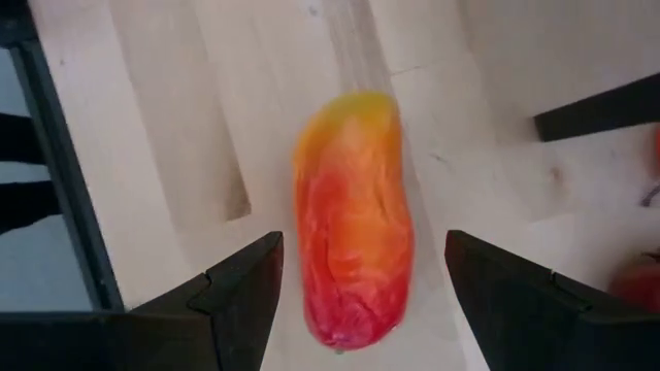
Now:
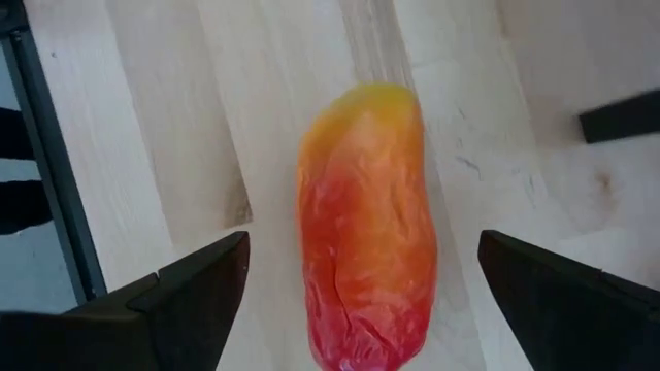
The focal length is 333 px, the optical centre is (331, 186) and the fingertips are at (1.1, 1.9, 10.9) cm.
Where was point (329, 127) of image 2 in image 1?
[321, 129]
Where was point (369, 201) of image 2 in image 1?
[355, 193]
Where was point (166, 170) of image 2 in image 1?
[171, 169]
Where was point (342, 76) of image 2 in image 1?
[330, 84]
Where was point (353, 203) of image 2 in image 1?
[341, 195]
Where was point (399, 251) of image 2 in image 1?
[381, 235]
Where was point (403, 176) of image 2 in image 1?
[383, 172]
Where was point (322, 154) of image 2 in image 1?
[315, 153]
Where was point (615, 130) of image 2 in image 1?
[563, 130]
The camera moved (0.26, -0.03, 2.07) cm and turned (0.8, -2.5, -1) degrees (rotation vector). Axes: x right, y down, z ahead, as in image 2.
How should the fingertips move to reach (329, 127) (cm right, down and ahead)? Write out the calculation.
Match in image 1: (321, 129)
Lens distortion: small
With the camera's turn undone = (321, 129) rotated by (-0.8, 2.5, 1) degrees = (336, 134)
Shift in x = 336 − 329 = 7 px, too small to triangulate
Depth by eye ≈ 12.3 cm
Right of the camera = (x − centre x) × depth ÷ focal length = (329 − 331) × 12.3 ÷ 333 = -0.1 cm
Down from the camera = (y − centre y) × depth ÷ focal length = (127 − 186) × 12.3 ÷ 333 = -2.2 cm
Offset = (right, down, depth) − fingertips = (-0.1, -2.2, 12.3) − (1.1, 1.9, 10.9) = (-1.2, -4.1, 1.4) cm
Is that point where the fingertips would close? no
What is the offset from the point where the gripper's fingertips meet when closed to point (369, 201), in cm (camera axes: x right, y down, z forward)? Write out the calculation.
Match in image 1: (355, 193)
Lens distortion: small
With the camera's turn undone = (355, 193) rotated by (-0.8, 2.5, 1) degrees = (370, 198)
Shift in y = 198 − 201 = -3 px, too small to triangulate
Depth by eye ≈ 11.3 cm
Right of the camera = (x − centre x) × depth ÷ focal length = (369 − 331) × 11.3 ÷ 333 = 1.3 cm
Down from the camera = (y − centre y) × depth ÷ focal length = (201 − 186) × 11.3 ÷ 333 = 0.5 cm
Offset = (right, down, depth) − fingertips = (1.3, 0.5, 11.3) − (1.1, 1.9, 10.9) = (0.2, -1.4, 0.4) cm
Is that point where the fingertips would close? maybe
